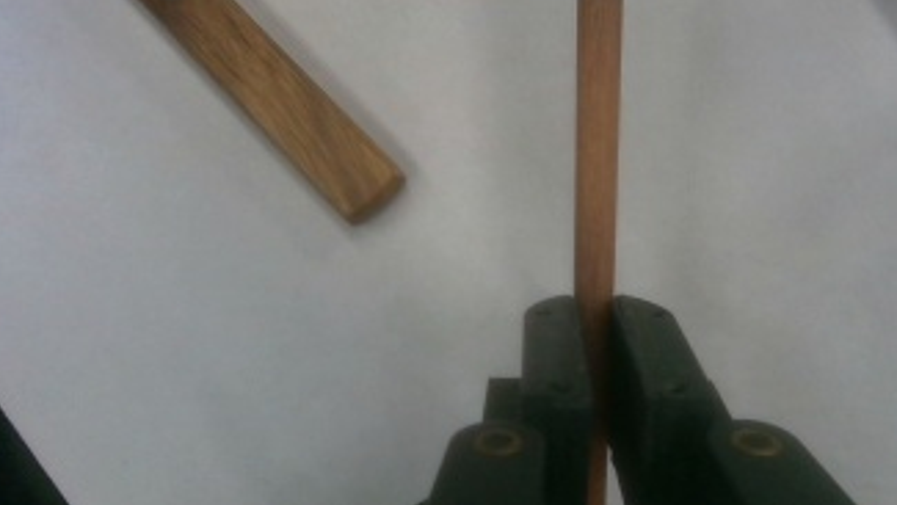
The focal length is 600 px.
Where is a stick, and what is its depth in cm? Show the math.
Position in the image: (357, 177)
Opposite edges: (238, 101), (286, 56)
Span in the image = sqrt((286 - 238)^2 + (101 - 56)^2) = 66 px
Physical span: about 1.4 cm
Depth = focal length * physical span / span in the image = 600 * 1.4 / 66 = 12.7 cm
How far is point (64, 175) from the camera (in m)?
0.134
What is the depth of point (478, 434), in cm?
6.7
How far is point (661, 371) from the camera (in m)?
0.072
